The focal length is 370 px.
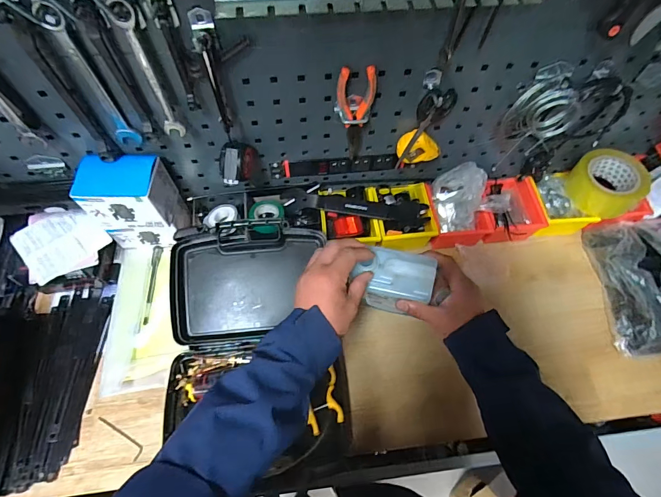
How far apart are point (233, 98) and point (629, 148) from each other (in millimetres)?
758

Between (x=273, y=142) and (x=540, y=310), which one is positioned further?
(x=540, y=310)

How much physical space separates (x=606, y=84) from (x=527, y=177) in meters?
0.202

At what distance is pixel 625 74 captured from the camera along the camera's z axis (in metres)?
0.569

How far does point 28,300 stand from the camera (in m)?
0.652

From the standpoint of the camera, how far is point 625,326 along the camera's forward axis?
652 millimetres

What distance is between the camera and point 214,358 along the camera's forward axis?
0.607m

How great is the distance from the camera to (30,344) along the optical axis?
626 millimetres

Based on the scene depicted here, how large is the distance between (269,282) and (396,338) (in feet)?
0.804

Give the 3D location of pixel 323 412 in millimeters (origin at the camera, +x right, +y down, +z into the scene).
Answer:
(-11, 251, 567)

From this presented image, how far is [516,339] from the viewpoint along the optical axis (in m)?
0.678

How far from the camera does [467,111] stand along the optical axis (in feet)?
1.987

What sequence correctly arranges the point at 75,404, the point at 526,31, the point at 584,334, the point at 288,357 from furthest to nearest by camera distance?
the point at 584,334 → the point at 75,404 → the point at 526,31 → the point at 288,357

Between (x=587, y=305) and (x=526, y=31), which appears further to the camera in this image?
(x=587, y=305)

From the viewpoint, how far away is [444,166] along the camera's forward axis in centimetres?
71.0

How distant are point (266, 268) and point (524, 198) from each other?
524mm

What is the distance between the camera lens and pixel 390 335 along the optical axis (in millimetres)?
656

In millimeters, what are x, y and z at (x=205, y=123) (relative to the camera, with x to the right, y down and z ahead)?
(-190, -190, 563)

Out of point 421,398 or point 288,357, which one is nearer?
point 288,357

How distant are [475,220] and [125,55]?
1.984 feet

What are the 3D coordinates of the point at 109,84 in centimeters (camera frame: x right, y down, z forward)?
(-28.4, -21.0, 47.6)

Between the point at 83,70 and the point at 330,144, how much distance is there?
0.356 metres

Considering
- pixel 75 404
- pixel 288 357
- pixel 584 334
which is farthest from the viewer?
pixel 584 334
